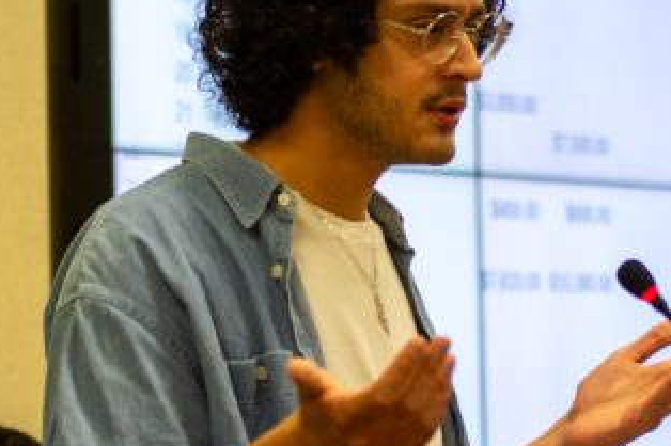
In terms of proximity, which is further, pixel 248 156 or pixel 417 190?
pixel 417 190

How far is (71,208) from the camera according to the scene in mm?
2995

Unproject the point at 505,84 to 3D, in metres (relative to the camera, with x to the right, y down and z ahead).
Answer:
(0.33, -0.27, 3.62)

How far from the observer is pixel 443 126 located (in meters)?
1.85

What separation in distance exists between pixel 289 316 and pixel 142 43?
4.57 feet

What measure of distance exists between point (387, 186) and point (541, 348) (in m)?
0.50

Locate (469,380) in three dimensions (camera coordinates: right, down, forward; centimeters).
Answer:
(25, 30, 347)

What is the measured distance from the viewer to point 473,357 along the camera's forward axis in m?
3.48

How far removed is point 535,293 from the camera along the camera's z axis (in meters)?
3.60

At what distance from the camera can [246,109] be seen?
6.31ft

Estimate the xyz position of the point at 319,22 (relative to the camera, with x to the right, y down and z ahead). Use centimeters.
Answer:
(-2, -20, 186)

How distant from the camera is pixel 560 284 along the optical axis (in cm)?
365

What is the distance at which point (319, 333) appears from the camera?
178 centimetres

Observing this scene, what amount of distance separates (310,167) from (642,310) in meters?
2.02

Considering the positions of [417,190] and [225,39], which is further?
[417,190]

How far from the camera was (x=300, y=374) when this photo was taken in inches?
52.1

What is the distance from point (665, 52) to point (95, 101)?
1440 mm

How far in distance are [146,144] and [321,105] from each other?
1.19 metres

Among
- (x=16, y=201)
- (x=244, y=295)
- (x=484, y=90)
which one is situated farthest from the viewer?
(x=484, y=90)

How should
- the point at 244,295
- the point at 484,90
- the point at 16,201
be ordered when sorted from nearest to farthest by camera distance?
the point at 244,295
the point at 16,201
the point at 484,90

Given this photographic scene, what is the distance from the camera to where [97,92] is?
118 inches

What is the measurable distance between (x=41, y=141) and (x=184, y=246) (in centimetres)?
138

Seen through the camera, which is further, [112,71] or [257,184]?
[112,71]
